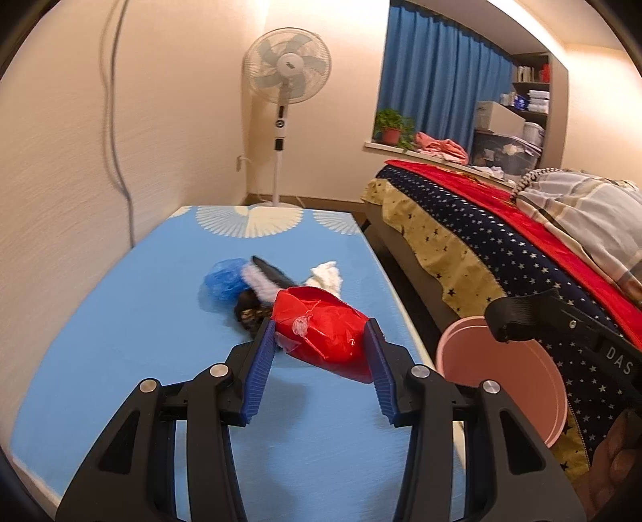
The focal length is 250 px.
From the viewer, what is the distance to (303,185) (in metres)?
1.56

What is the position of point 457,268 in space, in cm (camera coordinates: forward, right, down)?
(52.4, 32.3, 1.4)

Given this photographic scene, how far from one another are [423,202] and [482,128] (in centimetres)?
201.1

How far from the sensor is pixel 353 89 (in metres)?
1.27

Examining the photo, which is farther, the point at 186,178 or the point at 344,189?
the point at 344,189

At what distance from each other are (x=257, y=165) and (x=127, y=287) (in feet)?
4.44

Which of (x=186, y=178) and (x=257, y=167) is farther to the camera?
(x=257, y=167)

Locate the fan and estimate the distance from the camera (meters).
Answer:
(287, 70), 0.908 meters

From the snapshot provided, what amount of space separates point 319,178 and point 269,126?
472 millimetres

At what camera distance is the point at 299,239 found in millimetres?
491

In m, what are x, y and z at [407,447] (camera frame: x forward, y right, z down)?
(0.165, 0.076, 0.164)

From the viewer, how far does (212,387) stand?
67mm

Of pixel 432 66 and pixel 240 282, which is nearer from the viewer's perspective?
pixel 240 282

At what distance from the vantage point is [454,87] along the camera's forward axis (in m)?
1.74

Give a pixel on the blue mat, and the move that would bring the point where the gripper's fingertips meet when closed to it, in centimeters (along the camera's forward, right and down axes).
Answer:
(132, 341), offset (8.5, -22.1, 5.8)

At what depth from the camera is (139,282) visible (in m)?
0.30

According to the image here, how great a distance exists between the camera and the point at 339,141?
1.44m

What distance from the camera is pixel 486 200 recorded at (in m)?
0.53

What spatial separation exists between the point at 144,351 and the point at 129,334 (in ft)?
0.12
